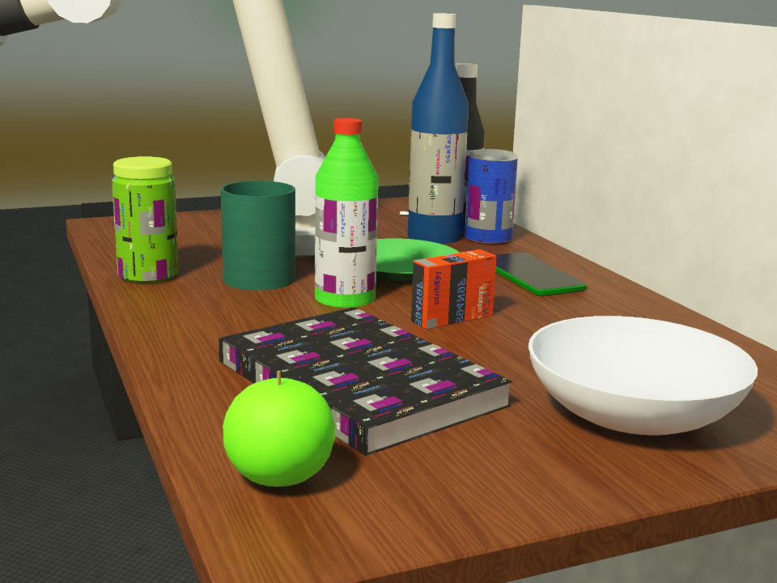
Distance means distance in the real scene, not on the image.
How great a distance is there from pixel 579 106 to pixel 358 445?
0.875 meters

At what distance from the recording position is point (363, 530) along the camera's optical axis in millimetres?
654

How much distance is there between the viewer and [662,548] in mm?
1389

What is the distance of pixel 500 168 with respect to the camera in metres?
1.301

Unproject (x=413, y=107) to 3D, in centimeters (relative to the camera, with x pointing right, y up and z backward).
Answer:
(3.3, 24.6, -130.7)

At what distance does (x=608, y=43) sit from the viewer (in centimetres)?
139.2

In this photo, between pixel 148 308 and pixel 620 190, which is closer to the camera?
pixel 148 308

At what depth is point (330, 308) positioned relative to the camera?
3.527 feet

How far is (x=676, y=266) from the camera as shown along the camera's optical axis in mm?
1302

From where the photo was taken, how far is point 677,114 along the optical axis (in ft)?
4.169

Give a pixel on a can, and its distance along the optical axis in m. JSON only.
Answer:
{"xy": [490, 196], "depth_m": 1.312}

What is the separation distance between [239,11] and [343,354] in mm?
513

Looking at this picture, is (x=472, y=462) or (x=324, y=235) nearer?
(x=472, y=462)

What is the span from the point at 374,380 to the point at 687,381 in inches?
11.08

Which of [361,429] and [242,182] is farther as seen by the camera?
[242,182]

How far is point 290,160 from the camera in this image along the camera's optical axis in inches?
48.03

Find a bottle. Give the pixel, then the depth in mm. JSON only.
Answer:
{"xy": [439, 143], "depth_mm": 1293}

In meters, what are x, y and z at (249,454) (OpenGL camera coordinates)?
(-0.095, -0.112, -0.672)

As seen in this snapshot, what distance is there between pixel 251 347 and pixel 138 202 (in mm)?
298
